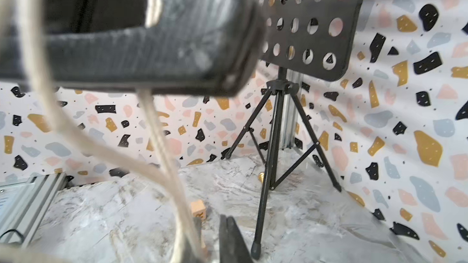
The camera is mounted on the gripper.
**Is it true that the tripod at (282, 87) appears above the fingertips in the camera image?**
Yes

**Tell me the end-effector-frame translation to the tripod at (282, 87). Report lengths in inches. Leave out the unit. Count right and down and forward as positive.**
5.8, 3.4, 14.5

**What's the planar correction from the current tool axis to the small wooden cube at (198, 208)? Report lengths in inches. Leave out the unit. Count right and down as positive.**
-1.3, 12.2

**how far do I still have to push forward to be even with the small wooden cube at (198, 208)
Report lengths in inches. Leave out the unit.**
10.4

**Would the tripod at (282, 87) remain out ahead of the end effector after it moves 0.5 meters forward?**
No

